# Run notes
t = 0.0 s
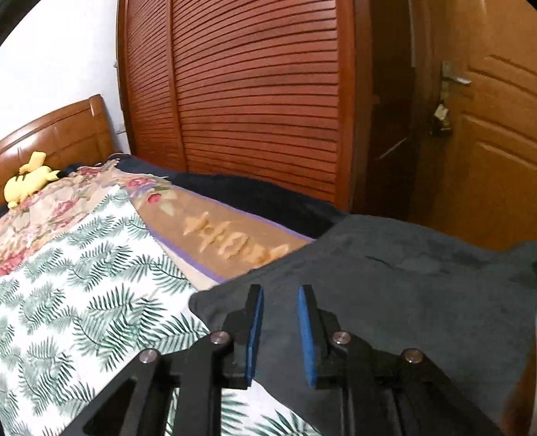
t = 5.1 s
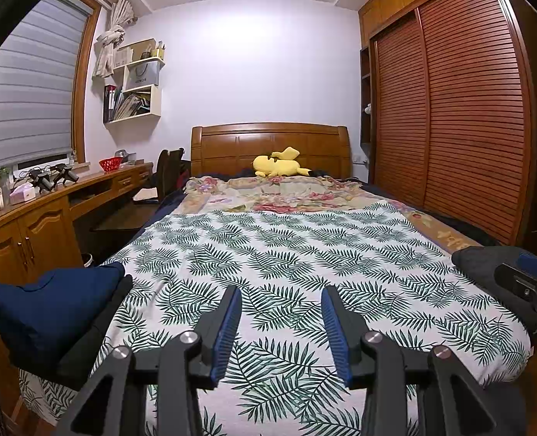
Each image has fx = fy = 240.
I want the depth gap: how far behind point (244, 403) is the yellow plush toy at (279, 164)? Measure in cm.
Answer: 165.0 centimeters
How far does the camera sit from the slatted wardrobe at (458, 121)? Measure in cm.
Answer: 81.2 centimeters
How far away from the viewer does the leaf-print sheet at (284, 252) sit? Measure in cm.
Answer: 75.6 centimeters
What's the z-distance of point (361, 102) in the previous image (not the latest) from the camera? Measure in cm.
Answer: 39.7 centimeters
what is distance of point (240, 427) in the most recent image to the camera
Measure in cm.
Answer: 21.2 centimeters
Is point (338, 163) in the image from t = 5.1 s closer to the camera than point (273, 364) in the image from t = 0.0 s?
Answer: no
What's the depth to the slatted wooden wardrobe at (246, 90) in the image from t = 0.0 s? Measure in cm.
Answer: 56.3 centimeters
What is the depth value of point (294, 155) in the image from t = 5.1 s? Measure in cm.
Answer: 194.3 centimeters
